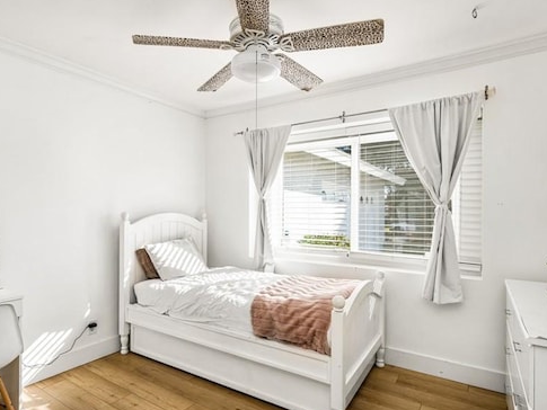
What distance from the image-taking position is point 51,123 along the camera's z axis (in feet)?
8.53

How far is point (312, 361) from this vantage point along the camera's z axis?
2.09 metres

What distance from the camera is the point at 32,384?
7.89 feet

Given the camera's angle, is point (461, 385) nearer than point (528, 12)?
No

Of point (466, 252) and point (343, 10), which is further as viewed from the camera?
point (466, 252)

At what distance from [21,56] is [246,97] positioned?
205 cm

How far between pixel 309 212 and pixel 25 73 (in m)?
2.83

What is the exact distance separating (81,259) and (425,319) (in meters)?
3.00

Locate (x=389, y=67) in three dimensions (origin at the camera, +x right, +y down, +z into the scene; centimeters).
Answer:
(97, -117, 296)

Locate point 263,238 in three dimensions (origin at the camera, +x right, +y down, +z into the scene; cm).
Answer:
(-12, 36, 361)

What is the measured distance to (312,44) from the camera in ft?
6.21

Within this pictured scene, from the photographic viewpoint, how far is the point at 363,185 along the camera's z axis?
335 centimetres

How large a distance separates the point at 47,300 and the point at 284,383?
78.1 inches

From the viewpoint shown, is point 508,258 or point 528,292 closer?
point 528,292

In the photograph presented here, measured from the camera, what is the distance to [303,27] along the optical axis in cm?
231

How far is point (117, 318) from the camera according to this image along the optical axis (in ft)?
10.2

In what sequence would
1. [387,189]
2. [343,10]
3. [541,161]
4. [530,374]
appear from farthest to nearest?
[387,189] > [541,161] > [343,10] > [530,374]

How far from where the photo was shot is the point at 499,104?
8.76 ft

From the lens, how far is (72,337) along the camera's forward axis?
2718 millimetres

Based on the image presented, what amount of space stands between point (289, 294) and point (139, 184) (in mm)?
1939

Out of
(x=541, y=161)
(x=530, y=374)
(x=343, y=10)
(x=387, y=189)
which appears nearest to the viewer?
(x=530, y=374)

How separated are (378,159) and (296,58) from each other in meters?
1.24

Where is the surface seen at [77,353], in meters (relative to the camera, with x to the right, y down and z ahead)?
(-1.71, 1.29, 2.73)
